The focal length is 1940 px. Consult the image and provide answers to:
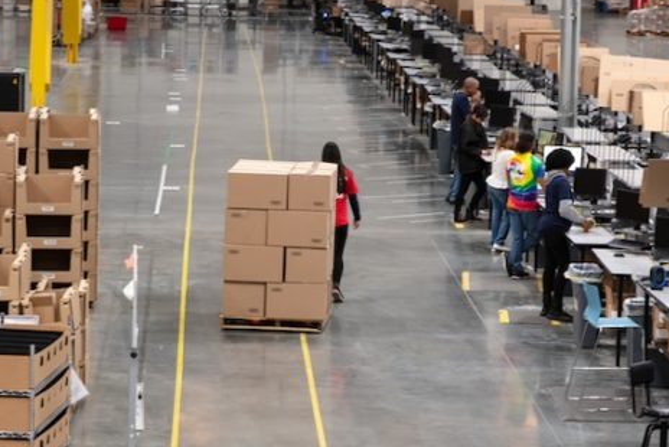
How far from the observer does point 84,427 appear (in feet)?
43.0

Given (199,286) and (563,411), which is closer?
(563,411)

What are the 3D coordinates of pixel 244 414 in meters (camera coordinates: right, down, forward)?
(-0.63, 1.34, 13.57)

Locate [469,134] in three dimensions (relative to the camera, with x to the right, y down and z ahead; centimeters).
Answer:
(144, -95, 2064)

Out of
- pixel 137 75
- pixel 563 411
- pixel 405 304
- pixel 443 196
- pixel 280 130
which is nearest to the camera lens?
pixel 563 411

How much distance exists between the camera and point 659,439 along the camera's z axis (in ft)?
42.6

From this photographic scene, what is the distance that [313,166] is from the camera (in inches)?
642

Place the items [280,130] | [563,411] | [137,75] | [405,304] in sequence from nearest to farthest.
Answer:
[563,411]
[405,304]
[280,130]
[137,75]

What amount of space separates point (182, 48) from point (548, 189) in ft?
78.1

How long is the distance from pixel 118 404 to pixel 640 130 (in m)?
9.18

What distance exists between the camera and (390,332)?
1614 centimetres

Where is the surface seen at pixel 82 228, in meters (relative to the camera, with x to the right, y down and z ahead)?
(-2.09, 0.04, 16.11)

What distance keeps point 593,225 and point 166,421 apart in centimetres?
499

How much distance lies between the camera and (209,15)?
157ft

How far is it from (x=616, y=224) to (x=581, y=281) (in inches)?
64.3

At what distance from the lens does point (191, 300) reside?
1705 cm

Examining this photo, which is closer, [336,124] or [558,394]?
[558,394]

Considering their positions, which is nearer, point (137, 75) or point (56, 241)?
point (56, 241)

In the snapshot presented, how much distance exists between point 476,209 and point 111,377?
7828mm

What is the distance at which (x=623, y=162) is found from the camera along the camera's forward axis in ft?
64.5

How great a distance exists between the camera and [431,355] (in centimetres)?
1539

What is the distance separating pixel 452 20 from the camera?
1359 inches

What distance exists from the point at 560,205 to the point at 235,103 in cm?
1479
